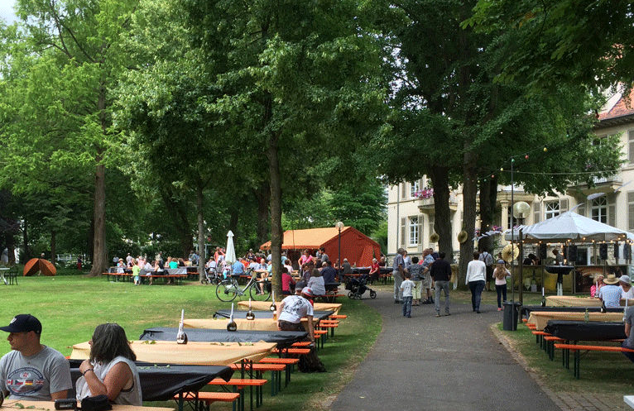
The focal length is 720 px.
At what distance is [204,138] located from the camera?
1914 centimetres

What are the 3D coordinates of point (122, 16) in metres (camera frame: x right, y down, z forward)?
(-9.13, -8.91, 33.74)

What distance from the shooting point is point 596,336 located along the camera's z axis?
10997 millimetres

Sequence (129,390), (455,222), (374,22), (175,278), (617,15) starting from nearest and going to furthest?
(129,390)
(617,15)
(374,22)
(175,278)
(455,222)

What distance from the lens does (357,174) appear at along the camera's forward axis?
2275 centimetres

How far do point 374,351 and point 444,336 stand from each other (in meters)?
2.59

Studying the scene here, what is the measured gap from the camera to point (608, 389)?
10.1 meters

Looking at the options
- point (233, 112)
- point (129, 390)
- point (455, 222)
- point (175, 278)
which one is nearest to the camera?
point (129, 390)

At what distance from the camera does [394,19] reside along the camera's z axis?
24.9 meters

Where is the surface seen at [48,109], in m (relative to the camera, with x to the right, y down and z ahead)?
(-12.76, -4.56, 33.85)

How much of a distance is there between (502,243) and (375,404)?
35.5 metres

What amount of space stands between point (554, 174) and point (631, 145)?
44.2ft

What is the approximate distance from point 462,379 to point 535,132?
59.6ft

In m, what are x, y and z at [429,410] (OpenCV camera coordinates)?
(1.28, 2.33, 8.23)

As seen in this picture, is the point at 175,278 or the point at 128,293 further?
the point at 175,278

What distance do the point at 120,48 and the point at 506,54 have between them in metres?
19.6

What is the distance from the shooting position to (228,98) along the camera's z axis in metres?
18.1

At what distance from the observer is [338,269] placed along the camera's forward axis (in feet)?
103

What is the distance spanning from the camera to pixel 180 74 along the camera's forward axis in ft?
63.5

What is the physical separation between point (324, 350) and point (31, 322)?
9.39 meters

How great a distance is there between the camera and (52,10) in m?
35.9

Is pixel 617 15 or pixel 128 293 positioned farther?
pixel 128 293
